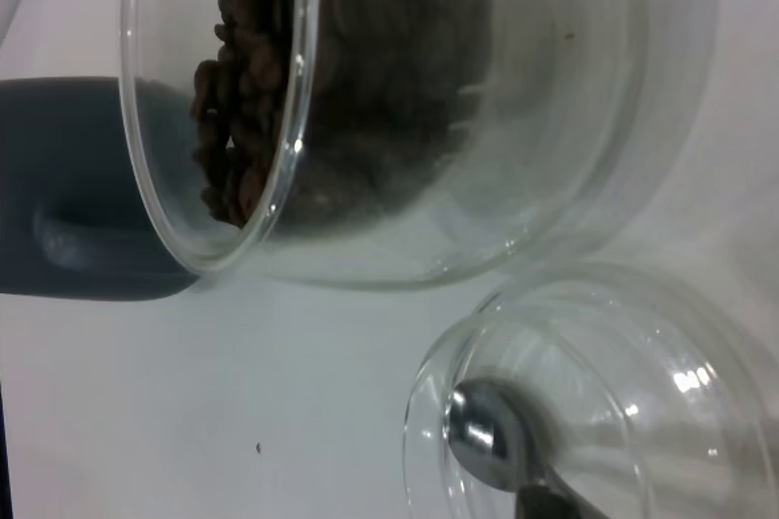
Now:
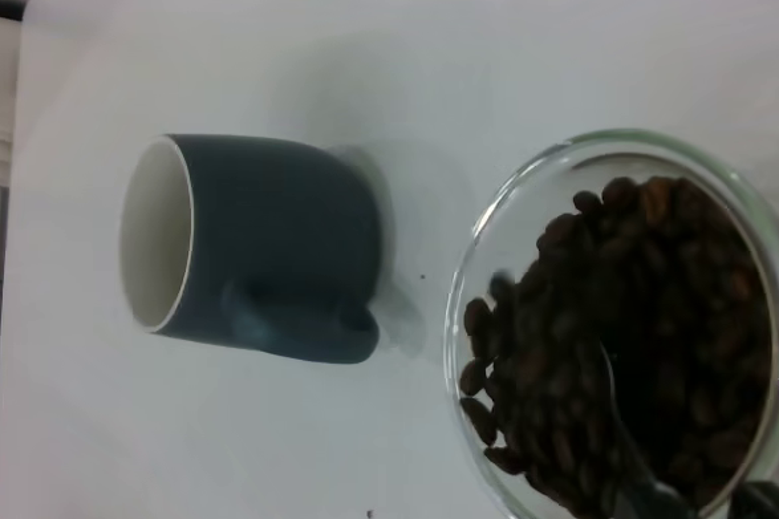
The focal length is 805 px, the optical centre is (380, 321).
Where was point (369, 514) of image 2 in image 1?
[258, 448]
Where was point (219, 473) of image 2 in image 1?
[150, 468]
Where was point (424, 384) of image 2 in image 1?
[274, 290]
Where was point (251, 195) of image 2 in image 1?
[52, 122]
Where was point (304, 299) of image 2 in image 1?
[127, 219]
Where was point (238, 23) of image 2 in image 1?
[99, 18]
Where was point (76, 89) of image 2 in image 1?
hidden
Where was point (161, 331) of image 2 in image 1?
out of view
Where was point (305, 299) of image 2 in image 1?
[129, 219]
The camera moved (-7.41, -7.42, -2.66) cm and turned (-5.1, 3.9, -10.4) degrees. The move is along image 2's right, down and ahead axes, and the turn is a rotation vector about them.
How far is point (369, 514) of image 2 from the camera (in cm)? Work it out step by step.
Same point in image 1: (258, 448)
Lens distortion: small
Corrected for the turn = (258, 448) rotated by (5.1, -3.9, 10.4) degrees = (188, 348)
Disparity in x = 188 - 369 = -181 px
Pixels from centre = 188 - 380 = -192 px
Depth = (focal length * move right - pixels from centre * move ahead) / disparity = (805 * (-7.41) - (-192) * (-2.66)) / (-181) = (-5965.05 - 510.72) / (-181) = -6475.77 / (-181) = 35.8 cm
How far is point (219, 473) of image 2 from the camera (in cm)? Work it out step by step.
Same point in image 1: (150, 468)
Lens distortion: small
Corrected for the turn = (150, 468) rotated by (5.1, -3.9, 10.4) degrees = (76, 349)
Disparity in x = 76 - 219 = -143 px
Pixels from centre = 76 - 380 = -304 px
Depth = (focal length * move right - pixels from centre * move ahead) / disparity = (805 * (-7.41) - (-304) * (-2.66)) / (-143) = (-5965.05 - 808.64) / (-143) = -6773.69 / (-143) = 47.4 cm
